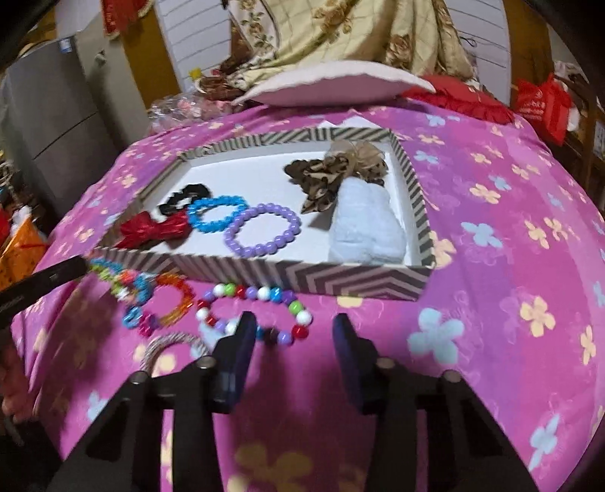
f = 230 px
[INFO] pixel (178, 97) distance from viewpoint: 30.9 in
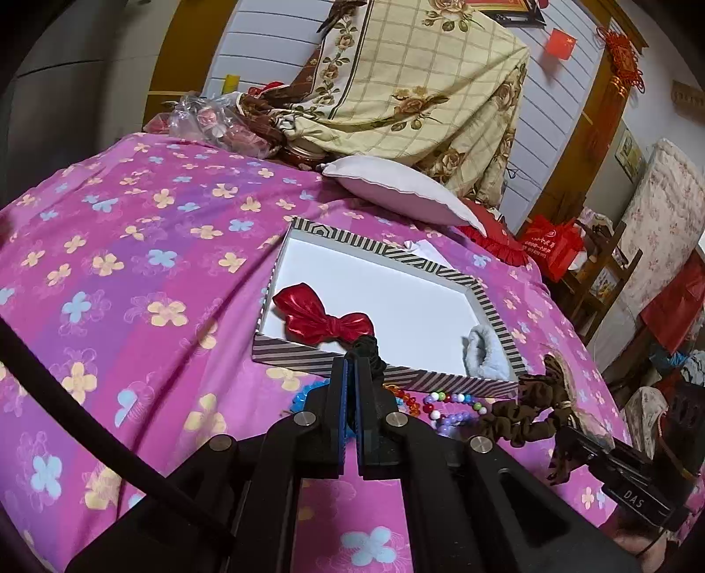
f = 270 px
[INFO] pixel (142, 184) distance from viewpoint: 14.0 in
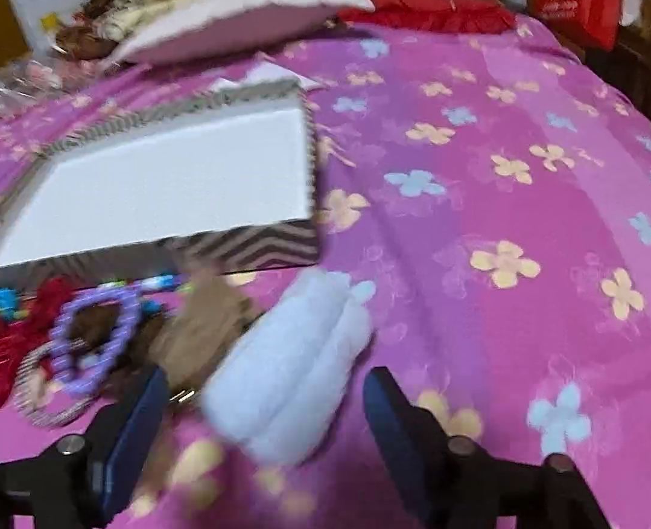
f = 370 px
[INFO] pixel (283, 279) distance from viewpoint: 8.6 in
